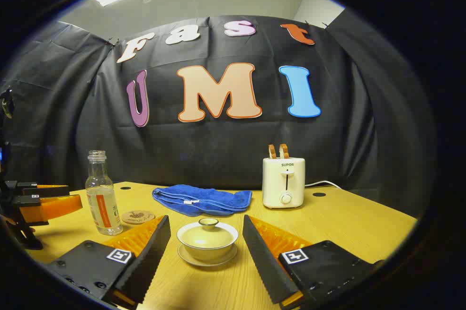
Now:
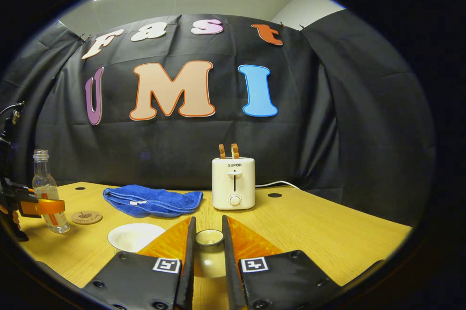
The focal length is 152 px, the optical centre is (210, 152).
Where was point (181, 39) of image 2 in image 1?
[217, 42]
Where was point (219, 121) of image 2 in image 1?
[266, 122]
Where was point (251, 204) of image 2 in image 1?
[300, 202]
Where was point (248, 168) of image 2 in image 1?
[299, 168]
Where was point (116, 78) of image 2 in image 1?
[160, 81]
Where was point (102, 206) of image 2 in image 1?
[153, 206]
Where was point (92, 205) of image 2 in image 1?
[142, 204]
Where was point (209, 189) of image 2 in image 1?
[258, 188]
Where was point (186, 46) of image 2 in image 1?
[223, 48]
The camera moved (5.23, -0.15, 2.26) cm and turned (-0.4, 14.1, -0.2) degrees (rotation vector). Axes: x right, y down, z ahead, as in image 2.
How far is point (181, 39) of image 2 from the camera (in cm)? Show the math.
Same point in image 1: (217, 42)
Lens distortion: too large to triangulate
Depth ≈ 65.5 cm
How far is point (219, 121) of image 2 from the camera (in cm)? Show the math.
Same point in image 1: (266, 122)
Lens distortion: too large to triangulate
Depth ≈ 68.4 cm
